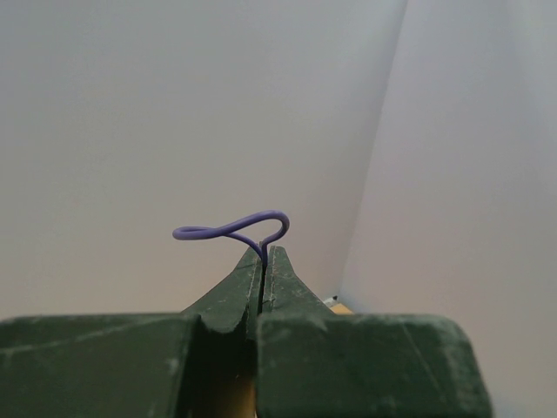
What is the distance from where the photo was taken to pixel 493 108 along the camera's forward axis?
0.708 metres

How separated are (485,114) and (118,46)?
0.712 meters

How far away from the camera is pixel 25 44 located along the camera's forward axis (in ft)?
1.384

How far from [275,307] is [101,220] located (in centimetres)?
57.1

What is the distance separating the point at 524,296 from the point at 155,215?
774 millimetres

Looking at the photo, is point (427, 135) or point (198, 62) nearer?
point (198, 62)

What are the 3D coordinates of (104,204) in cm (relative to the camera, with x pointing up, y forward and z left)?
(1.6, 55.8, 29.2)

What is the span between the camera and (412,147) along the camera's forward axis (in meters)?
0.865

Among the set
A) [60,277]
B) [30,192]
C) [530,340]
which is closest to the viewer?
[30,192]

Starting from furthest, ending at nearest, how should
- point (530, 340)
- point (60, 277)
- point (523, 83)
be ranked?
1. point (530, 340)
2. point (523, 83)
3. point (60, 277)

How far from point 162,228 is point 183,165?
126 mm

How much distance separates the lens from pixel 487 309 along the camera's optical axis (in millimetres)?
776

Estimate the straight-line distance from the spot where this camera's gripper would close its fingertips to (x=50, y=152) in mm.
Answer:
476

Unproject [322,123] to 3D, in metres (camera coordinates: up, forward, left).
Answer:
(0.211, 0.791, -0.096)

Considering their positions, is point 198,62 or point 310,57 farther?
point 310,57

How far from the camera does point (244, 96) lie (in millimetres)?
641

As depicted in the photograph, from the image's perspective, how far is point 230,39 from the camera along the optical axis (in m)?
0.581

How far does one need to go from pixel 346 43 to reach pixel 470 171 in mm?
398

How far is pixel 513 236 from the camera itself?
0.715 meters

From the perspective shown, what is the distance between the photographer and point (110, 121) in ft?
1.690

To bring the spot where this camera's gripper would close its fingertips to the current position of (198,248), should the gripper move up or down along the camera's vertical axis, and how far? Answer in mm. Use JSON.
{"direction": "down", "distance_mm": 56}

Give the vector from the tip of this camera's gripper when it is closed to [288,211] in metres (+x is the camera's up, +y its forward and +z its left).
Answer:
(0.023, 0.689, -0.024)

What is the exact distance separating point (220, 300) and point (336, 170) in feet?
2.720

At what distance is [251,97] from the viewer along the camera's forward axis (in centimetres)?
65.2

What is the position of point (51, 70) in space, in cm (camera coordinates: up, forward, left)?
(19.1, 44.7, 30.4)

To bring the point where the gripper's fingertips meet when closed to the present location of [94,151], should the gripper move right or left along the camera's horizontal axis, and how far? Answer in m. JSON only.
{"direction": "left", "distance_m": 0.280}

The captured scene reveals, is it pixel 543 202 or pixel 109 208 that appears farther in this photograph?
pixel 543 202
